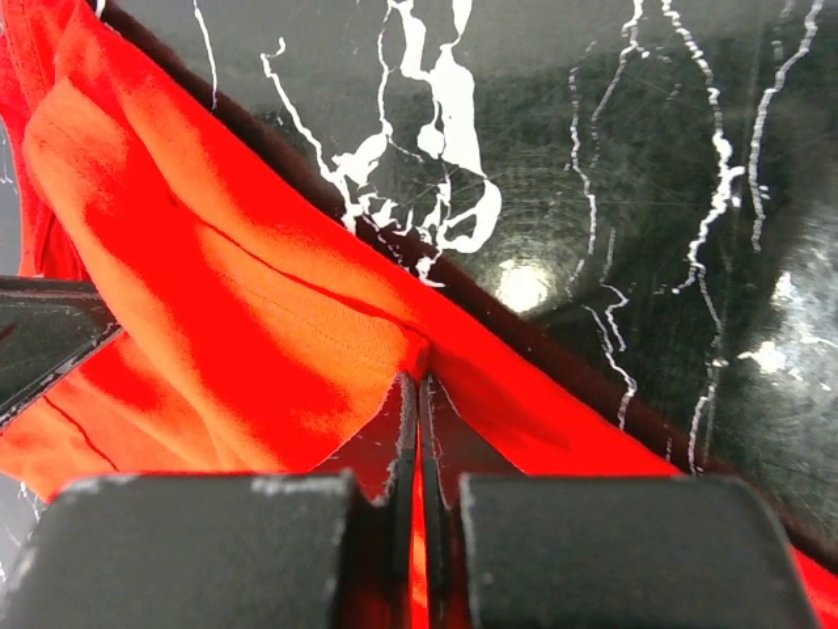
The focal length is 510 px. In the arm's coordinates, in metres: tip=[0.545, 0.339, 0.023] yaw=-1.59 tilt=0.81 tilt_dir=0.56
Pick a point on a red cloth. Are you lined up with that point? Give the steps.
Red cloth: pixel (271, 328)
Going straight down, the gripper lands at: (430, 379)
Offset right in the image ≈ -0.050 m
Offset up in the image ≈ 0.013 m
Image right, in the arm's axes = (cos(yaw), sin(yaw)) = (cos(-1.59), sin(-1.59)) = (-0.019, -1.000)
Image up, in the arm's axes = (-sin(yaw), cos(yaw)) = (1.000, -0.019)
Move = offset right × image right + offset up × image up = -0.050 × (-0.019, -1.000) + 0.013 × (1.000, -0.019) = (0.014, 0.050) m
Target = tip + move = (0.545, 0.339) + (0.014, 0.050) = (0.559, 0.389) m
Length of the move = √(0.014² + 0.050²) = 0.052 m
Lined up (within 0.02 m)? 0.052 ≥ 0.02, so no
